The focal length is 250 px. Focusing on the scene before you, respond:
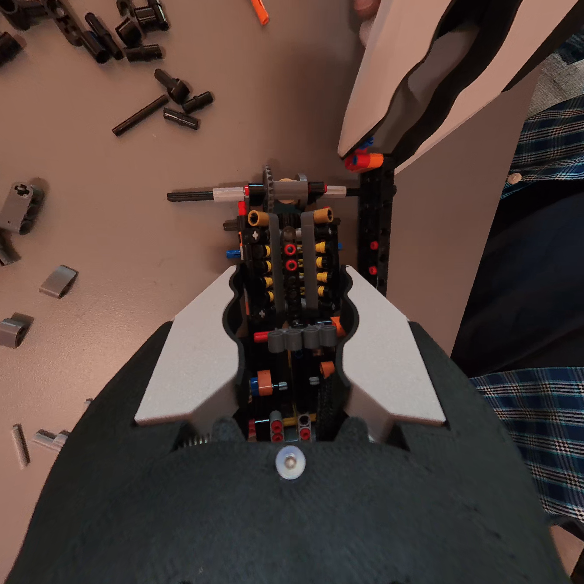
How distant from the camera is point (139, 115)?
0.397 ft

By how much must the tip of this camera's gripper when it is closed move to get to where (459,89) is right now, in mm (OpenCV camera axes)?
(80, -81, -35)

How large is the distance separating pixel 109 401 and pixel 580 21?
23.0 centimetres

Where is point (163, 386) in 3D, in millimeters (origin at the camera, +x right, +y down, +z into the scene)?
(-36, 26, 68)

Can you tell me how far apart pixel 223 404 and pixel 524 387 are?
0.26 m

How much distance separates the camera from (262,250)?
4.83 inches

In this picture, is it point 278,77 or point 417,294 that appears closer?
point 278,77

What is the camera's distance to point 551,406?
18.7 cm

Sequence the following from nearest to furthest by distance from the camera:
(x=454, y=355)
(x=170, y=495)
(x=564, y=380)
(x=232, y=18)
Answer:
(x=170, y=495), (x=232, y=18), (x=564, y=380), (x=454, y=355)

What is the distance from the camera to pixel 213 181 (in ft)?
0.46

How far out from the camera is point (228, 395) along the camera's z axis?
2.74 inches

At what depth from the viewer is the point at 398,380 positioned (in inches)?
2.74

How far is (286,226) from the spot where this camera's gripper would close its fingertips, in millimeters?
32

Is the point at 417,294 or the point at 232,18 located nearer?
the point at 232,18

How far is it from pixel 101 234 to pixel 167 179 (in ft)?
0.15

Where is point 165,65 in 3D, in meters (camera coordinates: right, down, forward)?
(-0.064, -0.114, 0.124)

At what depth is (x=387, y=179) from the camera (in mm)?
144

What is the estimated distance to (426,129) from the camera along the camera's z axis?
131 millimetres

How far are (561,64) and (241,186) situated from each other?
2.08 m

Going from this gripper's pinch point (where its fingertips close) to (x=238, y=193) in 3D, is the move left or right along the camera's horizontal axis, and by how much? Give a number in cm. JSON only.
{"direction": "left", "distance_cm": 2.9}

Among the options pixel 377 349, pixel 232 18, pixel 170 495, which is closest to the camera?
pixel 170 495

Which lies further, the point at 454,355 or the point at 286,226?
the point at 454,355

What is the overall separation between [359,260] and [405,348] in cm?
10.1

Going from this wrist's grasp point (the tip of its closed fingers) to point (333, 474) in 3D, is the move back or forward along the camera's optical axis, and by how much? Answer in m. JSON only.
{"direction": "back", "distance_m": 0.104}

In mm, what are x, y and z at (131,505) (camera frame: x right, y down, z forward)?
(-28, 38, 43)

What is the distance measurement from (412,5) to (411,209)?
0.382ft

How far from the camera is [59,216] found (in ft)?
0.39
